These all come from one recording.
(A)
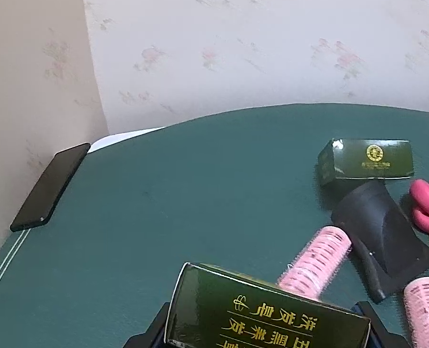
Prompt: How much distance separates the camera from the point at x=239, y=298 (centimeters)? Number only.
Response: 8.5

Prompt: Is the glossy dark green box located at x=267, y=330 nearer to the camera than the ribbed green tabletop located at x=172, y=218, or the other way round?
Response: glossy dark green box

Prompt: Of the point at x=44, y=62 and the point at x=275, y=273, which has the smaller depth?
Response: point at x=275, y=273

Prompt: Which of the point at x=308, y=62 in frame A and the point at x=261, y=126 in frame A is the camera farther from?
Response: point at x=308, y=62 in frame A

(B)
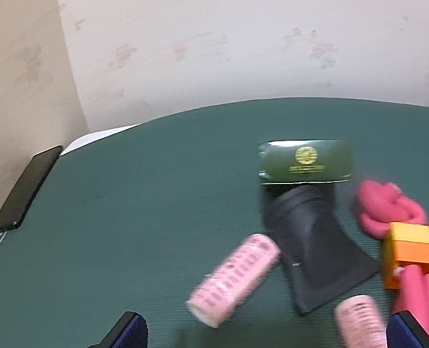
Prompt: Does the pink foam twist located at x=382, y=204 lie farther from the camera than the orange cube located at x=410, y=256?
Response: Yes

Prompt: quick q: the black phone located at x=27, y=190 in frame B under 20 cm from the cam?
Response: No

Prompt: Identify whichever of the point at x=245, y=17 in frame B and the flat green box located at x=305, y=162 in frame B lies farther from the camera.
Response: point at x=245, y=17 in frame B

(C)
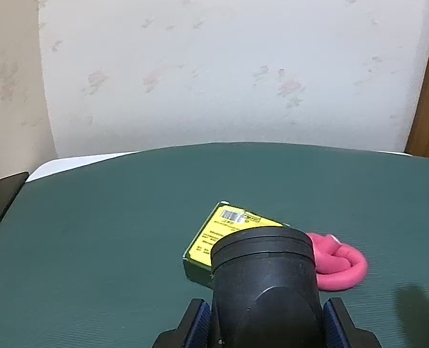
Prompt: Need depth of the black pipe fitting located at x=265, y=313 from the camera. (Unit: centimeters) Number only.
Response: 9.5

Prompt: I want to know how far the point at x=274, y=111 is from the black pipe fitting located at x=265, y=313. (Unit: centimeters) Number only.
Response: 52.8

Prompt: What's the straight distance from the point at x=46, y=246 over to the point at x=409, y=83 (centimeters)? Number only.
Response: 71.2

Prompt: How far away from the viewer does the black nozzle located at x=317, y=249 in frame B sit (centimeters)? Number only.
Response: 17.1

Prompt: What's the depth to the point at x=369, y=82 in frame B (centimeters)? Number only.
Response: 53.9

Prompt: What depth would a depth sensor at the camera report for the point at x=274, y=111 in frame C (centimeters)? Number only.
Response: 58.1

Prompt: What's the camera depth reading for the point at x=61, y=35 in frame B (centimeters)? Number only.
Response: 50.8

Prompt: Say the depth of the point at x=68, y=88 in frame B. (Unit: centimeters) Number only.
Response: 55.6

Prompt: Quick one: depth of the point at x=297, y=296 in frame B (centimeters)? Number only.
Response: 16.4

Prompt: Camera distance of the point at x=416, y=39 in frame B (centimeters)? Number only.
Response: 46.4

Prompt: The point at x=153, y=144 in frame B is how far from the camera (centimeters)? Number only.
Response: 33.1

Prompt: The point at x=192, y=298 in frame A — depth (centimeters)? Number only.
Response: 8.7

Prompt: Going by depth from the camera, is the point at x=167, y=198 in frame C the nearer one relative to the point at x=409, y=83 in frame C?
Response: Yes

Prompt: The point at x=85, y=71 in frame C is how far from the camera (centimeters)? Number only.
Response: 53.8

